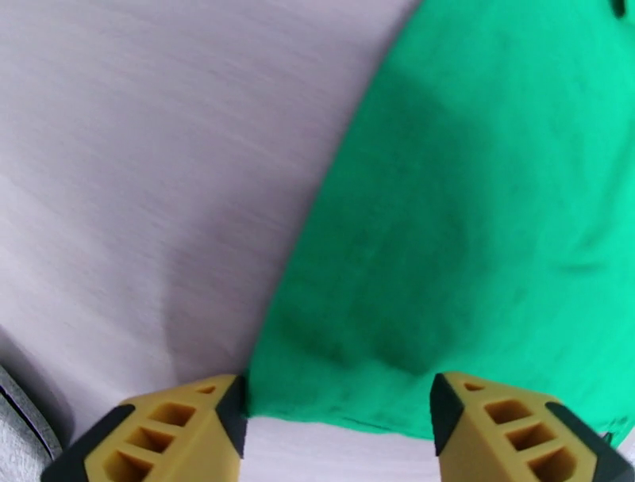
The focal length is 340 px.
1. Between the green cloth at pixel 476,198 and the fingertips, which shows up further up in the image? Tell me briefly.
The green cloth at pixel 476,198 is further up in the image.
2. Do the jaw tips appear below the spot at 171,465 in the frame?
No.
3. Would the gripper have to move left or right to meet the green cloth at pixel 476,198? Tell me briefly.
From what I can see, right.
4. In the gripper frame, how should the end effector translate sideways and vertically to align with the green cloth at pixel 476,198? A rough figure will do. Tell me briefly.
You'd move 4 centimetres to the right and 5 centimetres up.
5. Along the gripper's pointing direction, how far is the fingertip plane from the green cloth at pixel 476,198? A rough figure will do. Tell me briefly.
About 3 centimetres, forward only.
